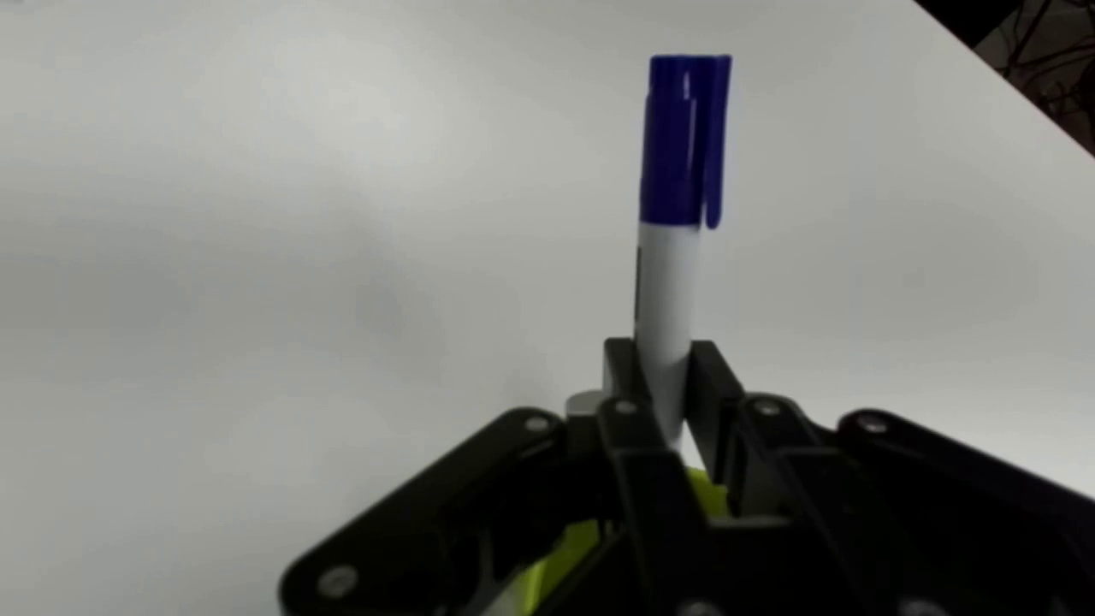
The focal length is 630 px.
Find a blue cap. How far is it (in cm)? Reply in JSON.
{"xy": [689, 78], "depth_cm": 13.6}
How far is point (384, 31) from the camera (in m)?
0.337
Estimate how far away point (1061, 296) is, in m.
0.325
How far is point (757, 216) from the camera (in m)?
0.325
